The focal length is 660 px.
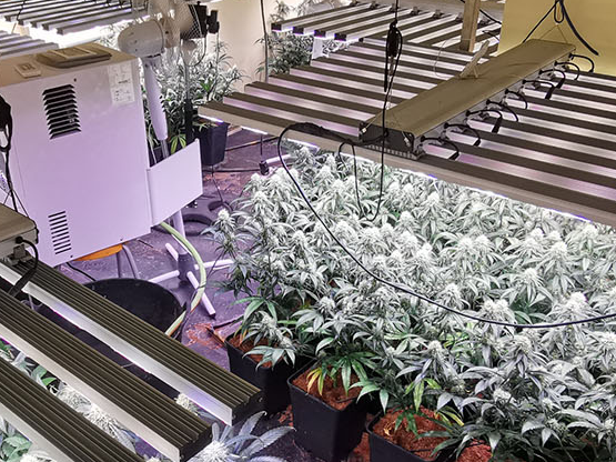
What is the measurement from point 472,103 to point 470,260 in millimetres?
1025

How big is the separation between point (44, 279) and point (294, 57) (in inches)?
270

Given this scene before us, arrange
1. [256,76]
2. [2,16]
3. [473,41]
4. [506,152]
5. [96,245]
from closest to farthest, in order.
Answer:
[506,152]
[96,245]
[473,41]
[2,16]
[256,76]

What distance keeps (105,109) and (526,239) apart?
7.33ft

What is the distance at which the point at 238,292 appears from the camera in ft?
12.8

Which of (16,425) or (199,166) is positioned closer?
(16,425)

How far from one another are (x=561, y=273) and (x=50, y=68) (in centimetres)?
260

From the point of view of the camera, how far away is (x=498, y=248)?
3713 mm

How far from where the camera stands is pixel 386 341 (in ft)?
10.6

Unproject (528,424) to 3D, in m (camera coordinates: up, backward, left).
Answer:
(-0.75, -2.85, -0.84)

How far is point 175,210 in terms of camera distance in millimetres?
3698

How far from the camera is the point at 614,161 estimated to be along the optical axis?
8.82 feet

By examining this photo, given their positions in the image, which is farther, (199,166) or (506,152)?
(199,166)

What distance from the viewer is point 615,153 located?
9.07 feet

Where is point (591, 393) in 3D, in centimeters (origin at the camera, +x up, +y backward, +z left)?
(-62, -283, -106)

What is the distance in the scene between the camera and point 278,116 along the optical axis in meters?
2.87

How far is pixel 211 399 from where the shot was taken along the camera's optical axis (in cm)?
100

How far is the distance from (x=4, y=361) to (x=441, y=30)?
3.99 meters

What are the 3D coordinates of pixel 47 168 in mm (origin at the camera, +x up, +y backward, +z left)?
(292, -2907, 1219)

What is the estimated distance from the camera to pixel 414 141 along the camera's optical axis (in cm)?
248

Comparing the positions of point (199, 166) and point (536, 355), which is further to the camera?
point (199, 166)

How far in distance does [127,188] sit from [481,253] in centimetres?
181

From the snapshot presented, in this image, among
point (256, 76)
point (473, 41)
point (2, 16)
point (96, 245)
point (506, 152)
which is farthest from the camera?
point (256, 76)
